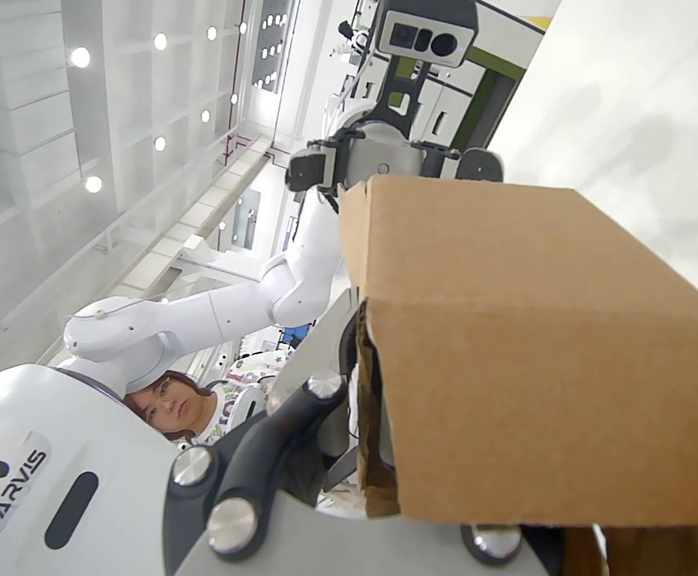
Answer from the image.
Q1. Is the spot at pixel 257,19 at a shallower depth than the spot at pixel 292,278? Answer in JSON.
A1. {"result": false}

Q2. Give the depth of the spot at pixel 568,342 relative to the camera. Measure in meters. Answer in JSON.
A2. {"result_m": 0.06}

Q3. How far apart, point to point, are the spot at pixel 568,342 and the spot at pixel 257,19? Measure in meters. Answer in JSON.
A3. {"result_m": 8.07}

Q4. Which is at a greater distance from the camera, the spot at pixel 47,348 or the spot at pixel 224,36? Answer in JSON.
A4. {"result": "spot at pixel 224,36"}

